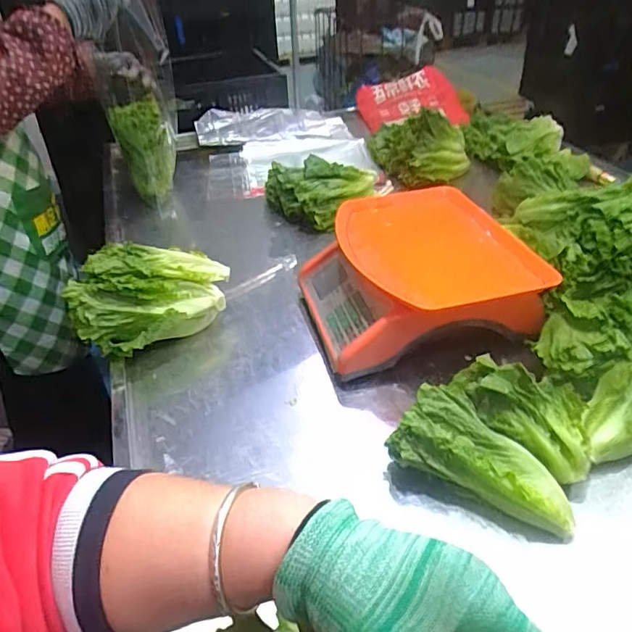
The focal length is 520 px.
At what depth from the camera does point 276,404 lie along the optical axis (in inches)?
26.05

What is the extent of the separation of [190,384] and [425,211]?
43.3 centimetres

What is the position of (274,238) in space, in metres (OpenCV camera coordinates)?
(-0.085, -0.157, 1.060)

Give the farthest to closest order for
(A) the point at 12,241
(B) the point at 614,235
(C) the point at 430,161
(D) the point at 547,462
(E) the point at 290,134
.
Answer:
(E) the point at 290,134 > (C) the point at 430,161 > (A) the point at 12,241 > (B) the point at 614,235 > (D) the point at 547,462

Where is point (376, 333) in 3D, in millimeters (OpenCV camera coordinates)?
(76, 21, 649)

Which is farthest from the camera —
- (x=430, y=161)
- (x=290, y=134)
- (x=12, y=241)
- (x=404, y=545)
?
(x=290, y=134)

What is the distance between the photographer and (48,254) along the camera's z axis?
109.4 centimetres

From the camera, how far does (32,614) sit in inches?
9.58

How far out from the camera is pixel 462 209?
790 millimetres

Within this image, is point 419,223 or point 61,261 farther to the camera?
point 61,261

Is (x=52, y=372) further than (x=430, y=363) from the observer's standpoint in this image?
Yes

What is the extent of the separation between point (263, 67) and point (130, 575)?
56.29 inches

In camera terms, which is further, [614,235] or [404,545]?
[614,235]

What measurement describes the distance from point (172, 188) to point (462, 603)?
1.19m

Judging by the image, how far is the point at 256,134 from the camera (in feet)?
4.43

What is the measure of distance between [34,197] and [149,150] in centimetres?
24.7

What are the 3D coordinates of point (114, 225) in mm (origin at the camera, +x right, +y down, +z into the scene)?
(-419, -187, 1078)

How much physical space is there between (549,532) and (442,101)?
4.799ft

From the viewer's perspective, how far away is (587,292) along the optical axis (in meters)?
0.74

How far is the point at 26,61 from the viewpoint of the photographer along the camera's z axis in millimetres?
751

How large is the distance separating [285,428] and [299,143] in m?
0.90

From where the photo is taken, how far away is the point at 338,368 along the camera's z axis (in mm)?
664

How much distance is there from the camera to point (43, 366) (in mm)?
1121
